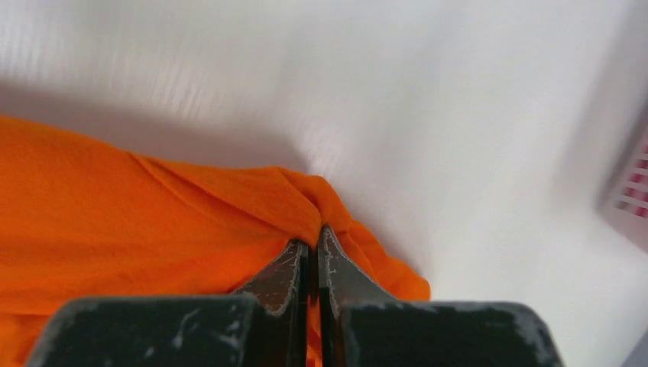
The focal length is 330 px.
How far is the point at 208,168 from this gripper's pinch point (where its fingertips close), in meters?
0.059

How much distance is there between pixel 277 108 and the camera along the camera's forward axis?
185mm

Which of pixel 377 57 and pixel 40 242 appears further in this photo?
pixel 377 57

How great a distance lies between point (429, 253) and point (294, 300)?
19.0 cm

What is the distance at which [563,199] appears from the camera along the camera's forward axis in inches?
10.06

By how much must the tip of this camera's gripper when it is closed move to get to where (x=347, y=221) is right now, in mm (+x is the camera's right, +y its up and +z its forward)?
(17, 0, 38)

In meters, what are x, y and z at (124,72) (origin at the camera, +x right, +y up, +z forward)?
(-0.099, 0.056, 0.162)

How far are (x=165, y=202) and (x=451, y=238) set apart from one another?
19.1cm

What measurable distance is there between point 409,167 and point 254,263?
11.5 centimetres

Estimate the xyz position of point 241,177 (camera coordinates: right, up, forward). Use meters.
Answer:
(-0.040, 0.004, 0.160)

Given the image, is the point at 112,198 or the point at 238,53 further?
the point at 238,53

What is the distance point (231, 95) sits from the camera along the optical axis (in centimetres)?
17.7

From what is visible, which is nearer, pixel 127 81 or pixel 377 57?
pixel 127 81

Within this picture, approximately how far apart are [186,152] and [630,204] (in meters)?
0.301

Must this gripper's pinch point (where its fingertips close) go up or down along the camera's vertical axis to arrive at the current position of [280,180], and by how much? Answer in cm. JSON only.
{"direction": "up", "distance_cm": 2.3}

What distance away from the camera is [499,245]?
0.831ft

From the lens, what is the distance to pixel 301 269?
0.097 metres

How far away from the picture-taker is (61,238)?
5.87 inches

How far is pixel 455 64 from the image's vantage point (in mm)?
202

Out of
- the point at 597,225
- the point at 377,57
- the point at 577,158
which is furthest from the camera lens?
the point at 597,225

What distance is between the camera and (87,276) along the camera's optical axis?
0.154 metres

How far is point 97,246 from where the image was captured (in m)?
0.152

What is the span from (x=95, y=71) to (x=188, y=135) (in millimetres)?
51

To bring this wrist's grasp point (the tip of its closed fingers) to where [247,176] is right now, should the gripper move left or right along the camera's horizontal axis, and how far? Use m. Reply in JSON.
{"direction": "left", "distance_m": 0.033}

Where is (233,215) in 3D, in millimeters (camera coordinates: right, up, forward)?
(-44, -15, 162)

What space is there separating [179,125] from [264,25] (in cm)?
6.9

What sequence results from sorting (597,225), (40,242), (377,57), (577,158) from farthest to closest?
(597,225) → (577,158) → (377,57) → (40,242)
